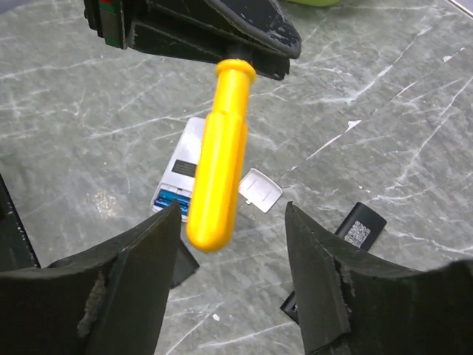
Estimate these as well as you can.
Query: The length of the yellow battery is what?
[a] 12 centimeters
[b] 8 centimeters
Result: [b] 8 centimeters
Query: Work out how far the yellow battery is from the camera's viewpoint.
[a] 6 centimeters
[b] 12 centimeters
[c] 3 centimeters
Result: [b] 12 centimeters
Query: Measure the width of the yellow battery from the image. Roughly is fine.
Result: 2 centimeters
